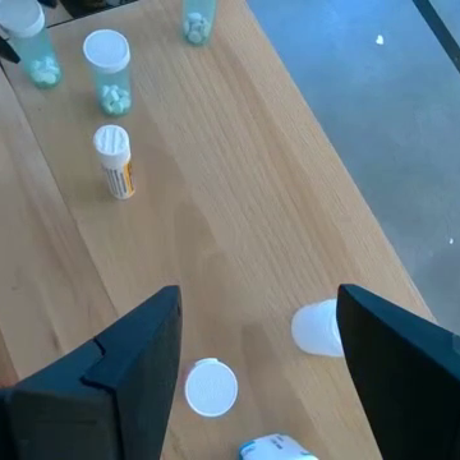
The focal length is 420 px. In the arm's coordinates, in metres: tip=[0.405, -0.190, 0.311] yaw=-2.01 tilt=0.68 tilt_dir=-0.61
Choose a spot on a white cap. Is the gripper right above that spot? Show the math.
White cap: at (212, 386)
Going straight down, the gripper lands at: (208, 338)
Error right in the picture: about -0.002 m
Error up in the picture: about -0.026 m
Picture right, in the arm's axes = (cos(yaw), sin(yaw)) = (cos(-2.01), sin(-2.01)) = (-0.425, -0.905)
Picture up, in the arm's axes = (-sin(yaw), cos(yaw)) = (0.905, -0.425)
Move = error right * picture right + error up * picture up = -0.002 * (-0.425, -0.905) + (-0.026) * (0.905, -0.425) = (-0.023, 0.013) m
Goal = tip + move = (0.405, -0.190) + (-0.023, 0.013) = (0.382, -0.177) m
Distance to move = sqrt((-0.023)^2 + 0.013^2) = 0.026 m
Lined up (within 0.02 m)? 0.026 >= 0.02, so no
